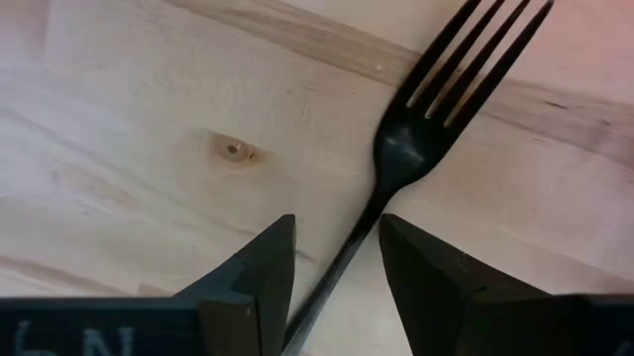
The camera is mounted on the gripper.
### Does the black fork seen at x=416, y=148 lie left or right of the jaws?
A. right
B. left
A.

